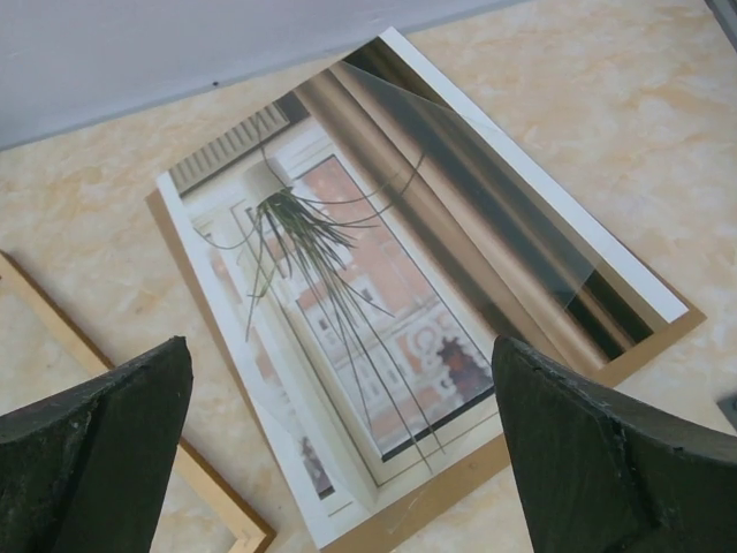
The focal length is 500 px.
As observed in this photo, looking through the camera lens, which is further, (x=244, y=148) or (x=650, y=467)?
(x=244, y=148)

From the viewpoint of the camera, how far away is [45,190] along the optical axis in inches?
22.20

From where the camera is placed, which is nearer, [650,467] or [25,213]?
[650,467]

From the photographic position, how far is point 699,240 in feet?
1.198

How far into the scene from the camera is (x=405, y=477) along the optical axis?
33.9 cm

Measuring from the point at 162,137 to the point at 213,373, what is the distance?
294mm

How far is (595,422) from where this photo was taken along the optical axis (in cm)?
8.8

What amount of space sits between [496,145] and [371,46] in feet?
0.631

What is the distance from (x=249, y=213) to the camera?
1.543 ft

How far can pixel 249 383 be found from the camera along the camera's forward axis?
394mm

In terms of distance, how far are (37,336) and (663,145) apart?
588 millimetres

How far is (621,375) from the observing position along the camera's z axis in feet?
1.103

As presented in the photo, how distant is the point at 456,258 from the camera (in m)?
0.401

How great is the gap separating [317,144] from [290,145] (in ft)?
0.094

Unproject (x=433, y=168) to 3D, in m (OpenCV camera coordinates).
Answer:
(0.057, -0.095, 0.442)

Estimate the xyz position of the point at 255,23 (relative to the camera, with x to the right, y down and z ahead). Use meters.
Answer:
(-0.123, -0.272, 0.531)

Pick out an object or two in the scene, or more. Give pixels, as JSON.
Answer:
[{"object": "clear sheet", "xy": [489, 196]}]

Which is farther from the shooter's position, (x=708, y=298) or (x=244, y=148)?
(x=244, y=148)
